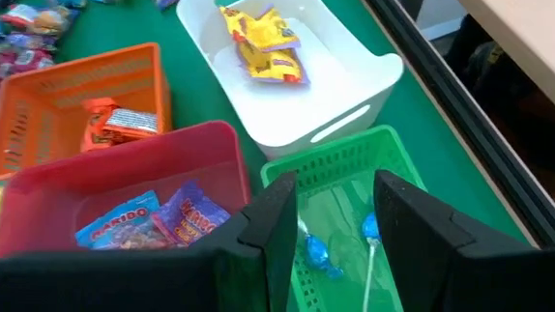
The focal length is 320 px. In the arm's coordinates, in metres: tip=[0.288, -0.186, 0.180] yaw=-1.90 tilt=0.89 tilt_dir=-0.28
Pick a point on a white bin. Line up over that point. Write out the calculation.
White bin: pixel (297, 115)
Spot straight below the gripper: (328, 263)
Gap right in the picture ≈ -0.028 m
Gap up in the picture ≈ 0.145 m
Picture right, in the arm's axes = (cos(yaw), sin(yaw)) = (cos(-1.90), sin(-1.90)) = (-0.323, -0.946)
Picture up, in the arm's axes = (-sin(yaw), cos(yaw)) = (0.946, -0.323)
Move = gap right × picture right + gap up × picture up = -0.028 × (-0.323, -0.946) + 0.145 × (0.946, -0.323) = (0.146, -0.020) m
Goal = tip + move = (0.288, -0.186) + (0.146, -0.020) = (0.434, -0.206) m
Distance to move = √(0.146² + (-0.020)²) = 0.147 m
Already lined up (within 0.02 m)? 0.147 ≥ 0.02, so no
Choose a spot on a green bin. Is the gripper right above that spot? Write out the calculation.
Green bin: pixel (335, 167)
Spot straight below the gripper: (328, 263)
Gap right in the picture ≈ 0.008 m
Gap up in the picture ≈ 0.078 m
Picture right, in the arm's axes = (cos(yaw), sin(yaw)) = (cos(-1.90), sin(-1.90)) = (-0.323, -0.946)
Picture up, in the arm's axes = (-sin(yaw), cos(yaw)) = (0.946, -0.323)
Move = gap right × picture right + gap up × picture up = 0.008 × (-0.323, -0.946) + 0.078 × (0.946, -0.323) = (0.071, -0.033) m
Goal = tip + move = (0.288, -0.186) + (0.071, -0.033) = (0.359, -0.219) m
Distance to move = √(0.071² + (-0.033)²) = 0.078 m
Lined up (within 0.02 m)? 0.078 ≥ 0.02, so no
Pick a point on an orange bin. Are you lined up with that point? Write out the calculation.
Orange bin: pixel (41, 114)
Spot straight below the gripper: (328, 263)
Gap right in the picture ≈ -0.294 m
Gap up in the picture ≈ 0.143 m
Picture right, in the arm's axes = (cos(yaw), sin(yaw)) = (cos(-1.90), sin(-1.90)) = (-0.323, -0.946)
Picture up, in the arm's axes = (-sin(yaw), cos(yaw)) = (0.946, -0.323)
Move = gap right × picture right + gap up × picture up = -0.294 × (-0.323, -0.946) + 0.143 × (0.946, -0.323) = (0.230, 0.232) m
Goal = tip + move = (0.288, -0.186) + (0.230, 0.232) = (0.518, 0.046) m
Distance to move = √(0.230² + 0.232²) = 0.327 m
Lined up (within 0.02 m)? 0.327 ≥ 0.02, so no
